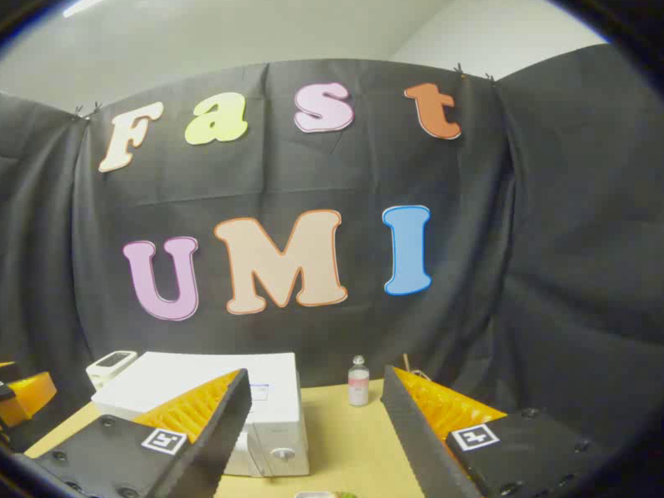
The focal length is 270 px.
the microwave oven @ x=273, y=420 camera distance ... 34.3 centimetres
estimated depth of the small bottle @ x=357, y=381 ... 67.0 centimetres
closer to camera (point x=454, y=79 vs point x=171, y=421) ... point x=171, y=421
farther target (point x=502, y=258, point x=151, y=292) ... point x=502, y=258
